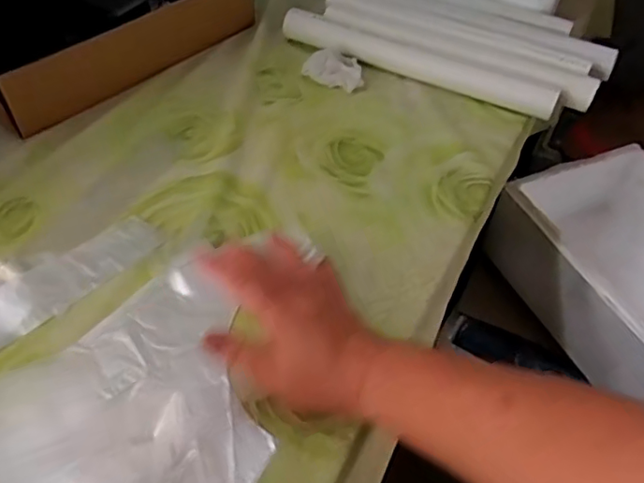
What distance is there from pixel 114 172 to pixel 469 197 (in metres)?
0.367

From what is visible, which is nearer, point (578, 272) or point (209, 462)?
point (209, 462)

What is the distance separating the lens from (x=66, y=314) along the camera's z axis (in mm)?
485

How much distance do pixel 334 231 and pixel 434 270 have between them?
0.105m

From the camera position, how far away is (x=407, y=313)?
19.26 inches

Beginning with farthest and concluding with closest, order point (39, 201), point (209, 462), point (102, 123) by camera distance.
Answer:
1. point (102, 123)
2. point (39, 201)
3. point (209, 462)

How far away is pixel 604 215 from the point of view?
37.39 inches

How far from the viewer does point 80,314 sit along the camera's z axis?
0.486 m

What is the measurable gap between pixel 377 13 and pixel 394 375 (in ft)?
1.755

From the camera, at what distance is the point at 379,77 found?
72.0 cm

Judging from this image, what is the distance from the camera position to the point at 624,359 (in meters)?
0.737

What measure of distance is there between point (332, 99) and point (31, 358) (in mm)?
427

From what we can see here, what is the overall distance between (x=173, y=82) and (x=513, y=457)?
573mm

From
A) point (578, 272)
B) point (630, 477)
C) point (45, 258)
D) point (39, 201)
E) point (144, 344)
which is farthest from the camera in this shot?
point (578, 272)

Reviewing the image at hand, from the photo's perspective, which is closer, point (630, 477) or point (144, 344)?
point (630, 477)

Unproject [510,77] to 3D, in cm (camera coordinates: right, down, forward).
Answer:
(21.9, -19.1, 66.7)

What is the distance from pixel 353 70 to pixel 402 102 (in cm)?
7.1

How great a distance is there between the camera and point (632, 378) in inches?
29.03

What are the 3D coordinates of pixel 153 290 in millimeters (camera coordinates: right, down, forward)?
(-148, 43, 502)

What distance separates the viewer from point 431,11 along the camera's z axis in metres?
0.741

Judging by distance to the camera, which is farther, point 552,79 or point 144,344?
point 552,79

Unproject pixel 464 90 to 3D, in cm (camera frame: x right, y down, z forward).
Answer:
(17.3, -18.3, 69.4)

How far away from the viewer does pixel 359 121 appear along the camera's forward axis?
660mm
